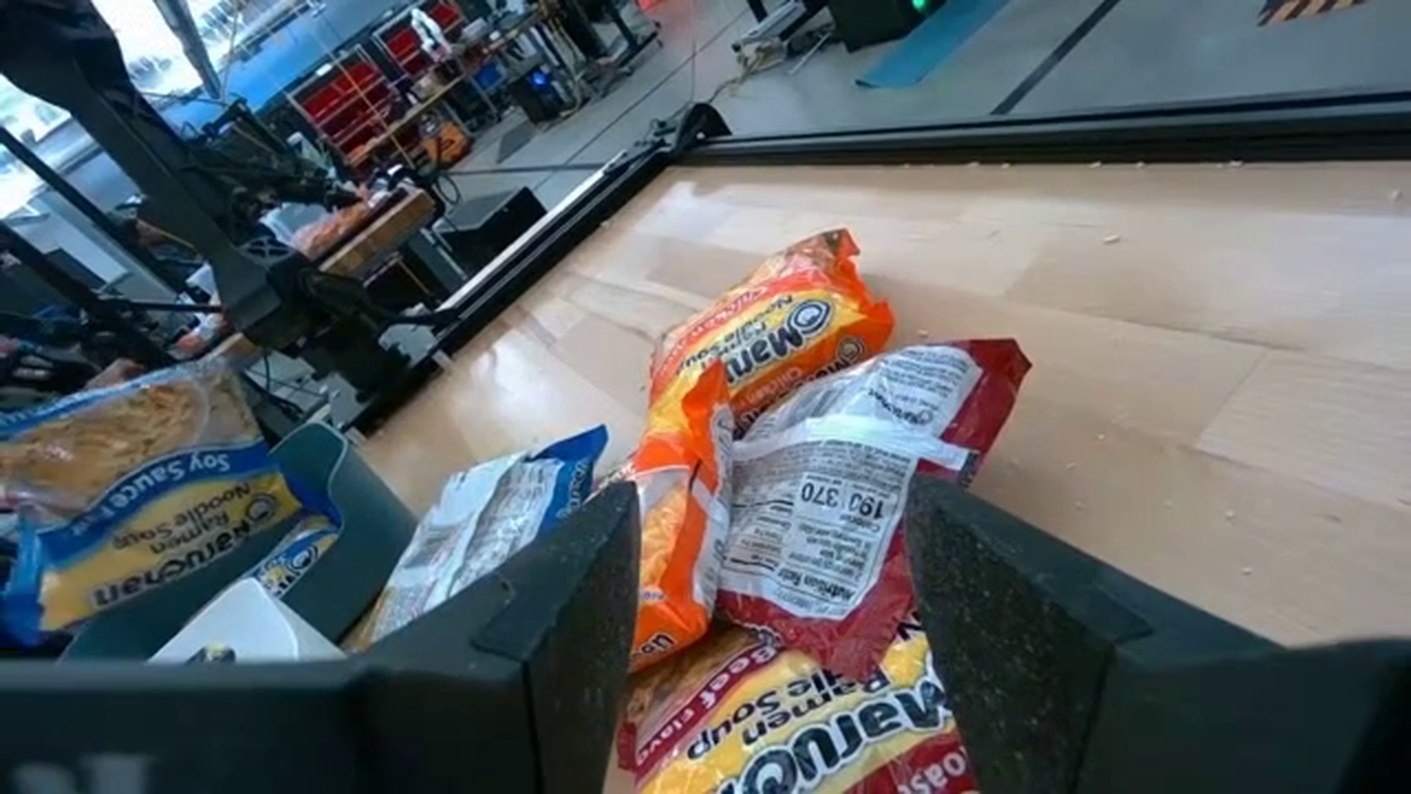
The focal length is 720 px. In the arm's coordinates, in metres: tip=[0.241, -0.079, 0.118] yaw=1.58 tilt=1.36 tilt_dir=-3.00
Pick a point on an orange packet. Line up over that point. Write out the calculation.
Orange packet: at (796, 323)
Where the gripper would land: (948, 742)
Gap right in the image ≈ -0.016 m
Gap up in the image ≈ 0.207 m
Image right, in the arm's axes = (cos(yaw), sin(yaw)) = (cos(1.58), sin(1.58)) = (-0.009, 1.000)
Image up, in the arm's axes = (-sin(yaw), cos(yaw)) = (-1.000, -0.009)
Move = gap right · image right + gap up · image up = -0.016 · (-0.009, 1.000) + 0.207 · (-1.000, -0.009) = (-0.207, -0.018) m
New position = tip + move = (0.241, -0.079) + (-0.207, -0.018) = (0.034, -0.097) m
Distance to move = √((-0.207)² + (-0.018)²) = 0.208 m
Lined up before moving (within 0.02 m)? 0.208 ≥ 0.02, so no
